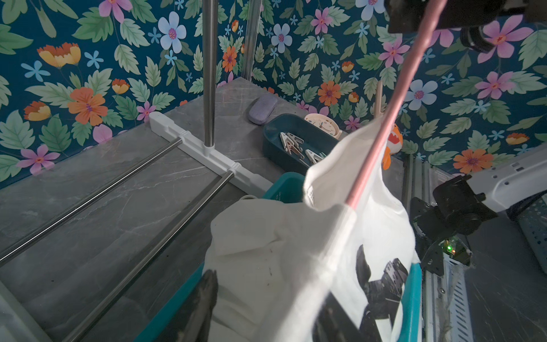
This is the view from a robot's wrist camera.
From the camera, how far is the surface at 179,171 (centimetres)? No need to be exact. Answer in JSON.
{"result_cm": 45}
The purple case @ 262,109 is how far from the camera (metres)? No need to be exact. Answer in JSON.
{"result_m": 0.63}
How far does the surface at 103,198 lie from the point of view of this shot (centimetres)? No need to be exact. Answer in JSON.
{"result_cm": 38}
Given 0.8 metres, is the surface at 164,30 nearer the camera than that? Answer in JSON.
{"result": true}
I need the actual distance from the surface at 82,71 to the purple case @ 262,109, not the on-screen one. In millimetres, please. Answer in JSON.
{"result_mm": 437}
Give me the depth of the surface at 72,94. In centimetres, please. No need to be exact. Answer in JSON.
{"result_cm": 39}
